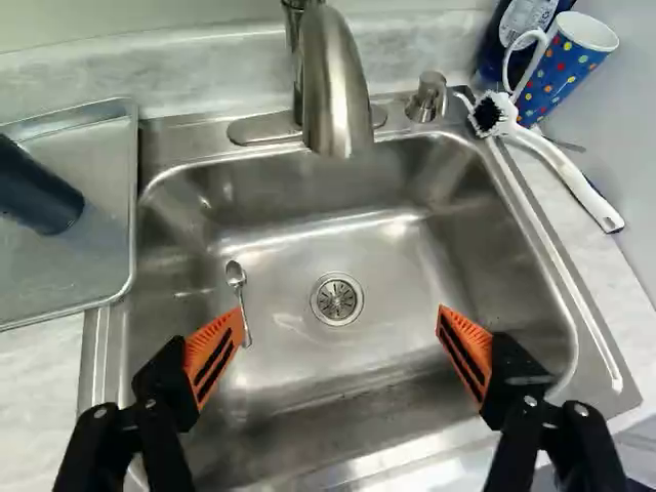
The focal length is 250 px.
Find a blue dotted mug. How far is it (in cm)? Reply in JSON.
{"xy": [562, 67], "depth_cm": 33.0}
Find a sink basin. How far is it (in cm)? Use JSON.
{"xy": [308, 260], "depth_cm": 55.5}
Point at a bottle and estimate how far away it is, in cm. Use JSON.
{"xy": [518, 31], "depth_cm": 36.2}
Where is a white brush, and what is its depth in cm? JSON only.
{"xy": [559, 164], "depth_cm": 39.2}
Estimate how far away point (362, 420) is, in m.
0.345
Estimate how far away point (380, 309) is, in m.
0.535
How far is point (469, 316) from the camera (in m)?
0.497
